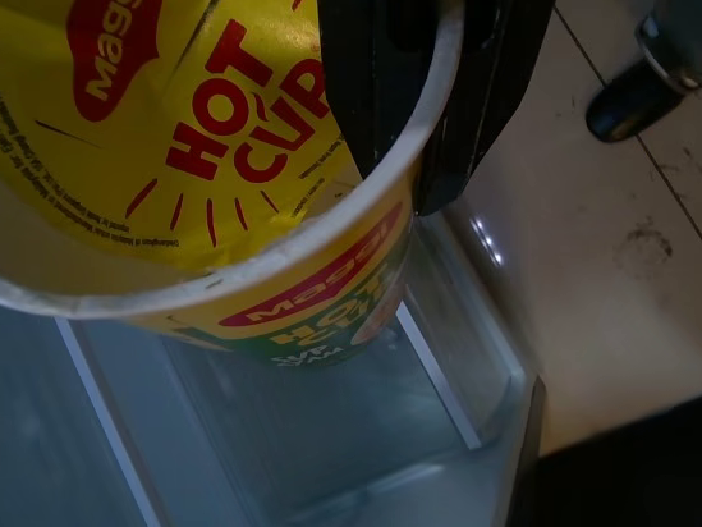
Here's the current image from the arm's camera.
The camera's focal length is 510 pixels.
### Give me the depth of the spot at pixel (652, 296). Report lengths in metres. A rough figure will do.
0.62

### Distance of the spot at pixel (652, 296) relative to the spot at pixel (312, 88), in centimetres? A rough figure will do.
64

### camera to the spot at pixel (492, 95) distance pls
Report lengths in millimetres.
73

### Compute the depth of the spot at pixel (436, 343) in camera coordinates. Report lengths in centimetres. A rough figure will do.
44

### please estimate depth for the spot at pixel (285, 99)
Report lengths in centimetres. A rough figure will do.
11

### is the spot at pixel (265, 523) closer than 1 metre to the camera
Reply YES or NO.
YES

